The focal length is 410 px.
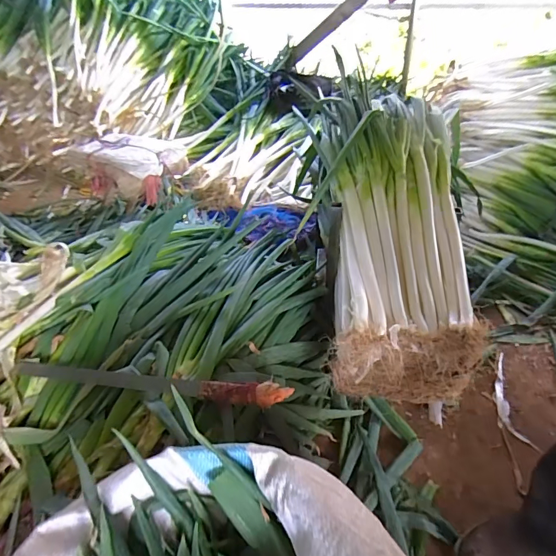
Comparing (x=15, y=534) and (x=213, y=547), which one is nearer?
(x=213, y=547)

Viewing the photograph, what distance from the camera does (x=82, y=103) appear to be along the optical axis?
1814mm

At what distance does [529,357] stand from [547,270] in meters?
0.387

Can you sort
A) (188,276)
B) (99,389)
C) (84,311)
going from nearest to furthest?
(99,389)
(84,311)
(188,276)

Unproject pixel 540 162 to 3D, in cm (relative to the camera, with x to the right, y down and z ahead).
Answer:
(96.9, -42.6, 149.9)

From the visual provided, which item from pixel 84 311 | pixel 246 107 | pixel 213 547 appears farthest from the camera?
pixel 246 107

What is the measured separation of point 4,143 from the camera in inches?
76.43

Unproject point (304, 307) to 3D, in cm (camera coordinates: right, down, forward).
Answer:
(6.1, 6.7, 93.8)

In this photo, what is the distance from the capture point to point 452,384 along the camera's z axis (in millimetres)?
767

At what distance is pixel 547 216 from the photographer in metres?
1.480

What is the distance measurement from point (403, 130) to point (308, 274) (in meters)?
0.423

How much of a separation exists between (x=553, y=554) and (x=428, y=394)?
0.305m

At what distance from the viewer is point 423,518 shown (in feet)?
2.556

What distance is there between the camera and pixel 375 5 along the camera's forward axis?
185.7 cm

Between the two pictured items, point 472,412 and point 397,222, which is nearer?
point 397,222

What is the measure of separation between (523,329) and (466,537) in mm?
665

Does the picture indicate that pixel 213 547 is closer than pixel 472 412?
Yes

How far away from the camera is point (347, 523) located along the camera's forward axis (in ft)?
1.092

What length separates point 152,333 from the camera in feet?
2.681

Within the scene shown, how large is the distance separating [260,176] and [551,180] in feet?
3.721

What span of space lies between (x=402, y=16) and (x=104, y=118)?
144.1 centimetres

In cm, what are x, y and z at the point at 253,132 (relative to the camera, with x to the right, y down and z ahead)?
(-11.7, -68.1, 190.4)

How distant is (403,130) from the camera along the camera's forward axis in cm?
99.7
